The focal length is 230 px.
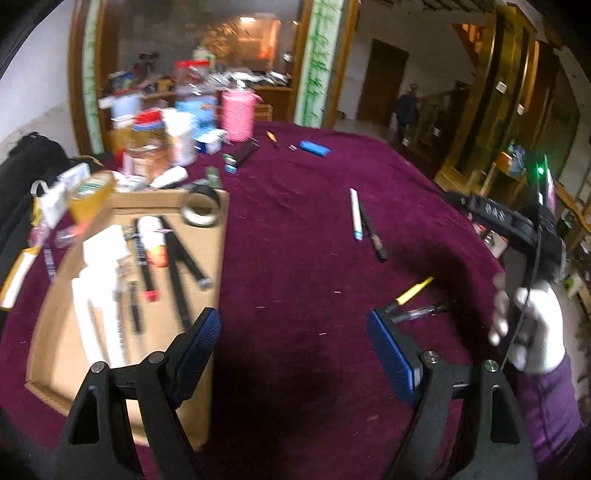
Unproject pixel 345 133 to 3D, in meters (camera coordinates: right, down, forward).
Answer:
(0.180, -0.403, 0.714)

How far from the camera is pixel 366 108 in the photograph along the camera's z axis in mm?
3985

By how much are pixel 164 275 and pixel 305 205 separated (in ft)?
0.76

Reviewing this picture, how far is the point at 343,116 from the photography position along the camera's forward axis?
3.98m

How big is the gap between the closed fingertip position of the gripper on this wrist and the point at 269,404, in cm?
9.8

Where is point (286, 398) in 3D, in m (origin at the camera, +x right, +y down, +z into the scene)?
(-0.006, 0.125, 0.160)

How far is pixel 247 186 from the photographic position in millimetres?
376

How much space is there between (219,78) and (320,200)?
1082mm

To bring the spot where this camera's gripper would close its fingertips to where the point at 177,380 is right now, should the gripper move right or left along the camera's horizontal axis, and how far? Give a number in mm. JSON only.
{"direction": "left", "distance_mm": 40}

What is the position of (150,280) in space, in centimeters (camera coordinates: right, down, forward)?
(-15.1, 3.4, 20.2)

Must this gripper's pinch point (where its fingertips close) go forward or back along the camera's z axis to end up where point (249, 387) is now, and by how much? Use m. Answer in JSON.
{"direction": "forward", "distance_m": 0.031}

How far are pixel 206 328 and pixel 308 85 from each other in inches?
58.52

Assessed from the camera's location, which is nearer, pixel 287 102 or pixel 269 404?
pixel 269 404

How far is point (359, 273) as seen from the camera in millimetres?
270

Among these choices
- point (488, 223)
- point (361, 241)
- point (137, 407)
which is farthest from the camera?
point (361, 241)

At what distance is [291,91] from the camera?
1.05 m

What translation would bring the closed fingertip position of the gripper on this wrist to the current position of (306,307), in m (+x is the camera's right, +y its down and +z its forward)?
(0.013, 0.026, 0.097)

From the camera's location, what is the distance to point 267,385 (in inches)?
6.50

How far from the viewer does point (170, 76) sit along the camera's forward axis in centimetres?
89.3

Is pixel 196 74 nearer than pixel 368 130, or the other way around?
pixel 196 74

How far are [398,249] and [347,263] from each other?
95mm

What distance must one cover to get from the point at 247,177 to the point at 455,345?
42.1 centimetres

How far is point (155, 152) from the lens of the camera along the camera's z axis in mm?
310

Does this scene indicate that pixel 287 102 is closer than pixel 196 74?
No

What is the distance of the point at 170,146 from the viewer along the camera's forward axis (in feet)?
1.13

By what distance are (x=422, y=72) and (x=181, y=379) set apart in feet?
18.40

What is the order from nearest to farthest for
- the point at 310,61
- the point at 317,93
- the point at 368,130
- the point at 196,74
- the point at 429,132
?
1. the point at 196,74
2. the point at 310,61
3. the point at 317,93
4. the point at 429,132
5. the point at 368,130
